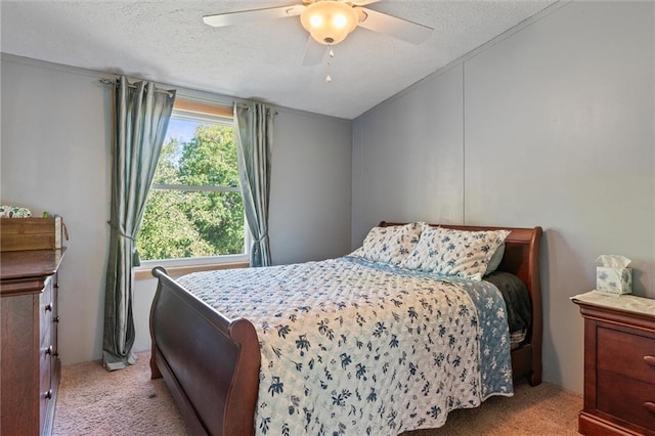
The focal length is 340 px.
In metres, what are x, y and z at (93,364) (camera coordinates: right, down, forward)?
(-1.88, 1.18, 2.75)

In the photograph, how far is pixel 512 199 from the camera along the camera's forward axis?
2.56m

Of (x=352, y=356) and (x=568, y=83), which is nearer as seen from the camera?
(x=352, y=356)

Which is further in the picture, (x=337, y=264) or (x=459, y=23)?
(x=337, y=264)

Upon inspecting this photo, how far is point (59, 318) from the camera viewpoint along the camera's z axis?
2701 mm

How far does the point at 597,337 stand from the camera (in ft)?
5.79

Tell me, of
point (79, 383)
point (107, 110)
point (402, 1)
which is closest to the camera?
point (402, 1)

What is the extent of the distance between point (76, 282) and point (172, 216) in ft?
3.05

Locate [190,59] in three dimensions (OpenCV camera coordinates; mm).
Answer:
(-1086, -1257, 2713)

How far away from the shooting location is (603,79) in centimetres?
206

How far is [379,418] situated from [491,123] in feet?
7.45

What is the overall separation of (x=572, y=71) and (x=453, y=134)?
947 millimetres

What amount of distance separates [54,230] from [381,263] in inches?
95.9

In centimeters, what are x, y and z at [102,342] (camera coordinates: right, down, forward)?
(-187, 104, 284)

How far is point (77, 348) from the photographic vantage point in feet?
9.05

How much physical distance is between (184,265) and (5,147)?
160 centimetres

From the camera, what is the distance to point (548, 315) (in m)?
2.33

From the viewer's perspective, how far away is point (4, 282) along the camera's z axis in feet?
4.10

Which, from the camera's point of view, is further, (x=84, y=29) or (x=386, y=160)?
(x=386, y=160)

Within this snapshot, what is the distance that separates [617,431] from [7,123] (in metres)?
4.28

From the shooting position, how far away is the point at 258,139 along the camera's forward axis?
11.6 feet

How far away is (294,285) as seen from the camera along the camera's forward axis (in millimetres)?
2160

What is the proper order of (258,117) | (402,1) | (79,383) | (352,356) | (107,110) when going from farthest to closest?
1. (258,117)
2. (107,110)
3. (79,383)
4. (402,1)
5. (352,356)
